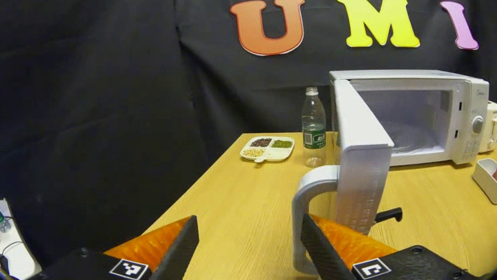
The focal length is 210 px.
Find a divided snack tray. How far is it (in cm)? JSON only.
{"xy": [260, 149], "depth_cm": 62.3}
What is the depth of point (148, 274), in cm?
6.4
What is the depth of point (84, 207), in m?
0.534
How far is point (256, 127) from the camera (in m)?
0.868
